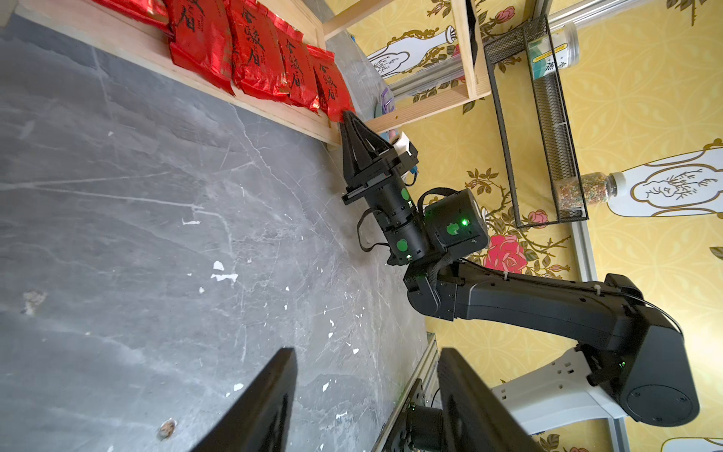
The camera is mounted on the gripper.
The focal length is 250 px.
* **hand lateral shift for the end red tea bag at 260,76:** Left 0.092 meters
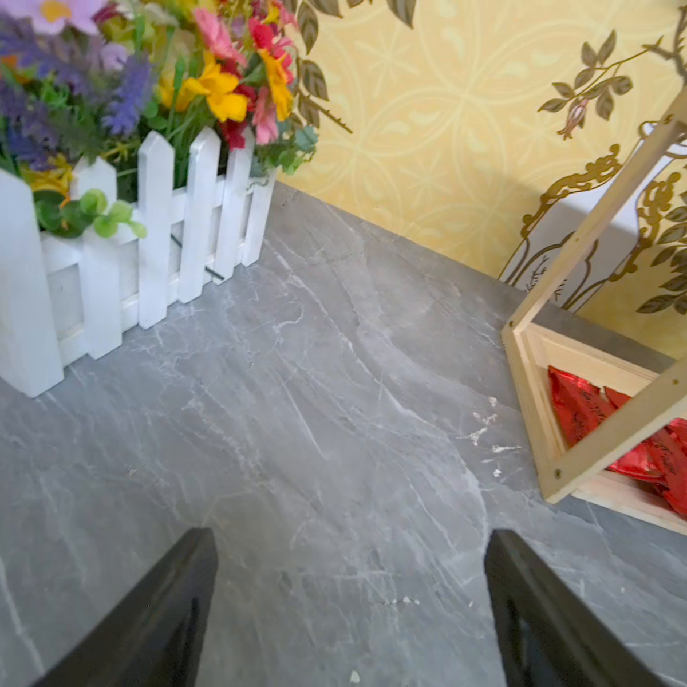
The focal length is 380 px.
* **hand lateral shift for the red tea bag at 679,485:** Right 0.235 meters
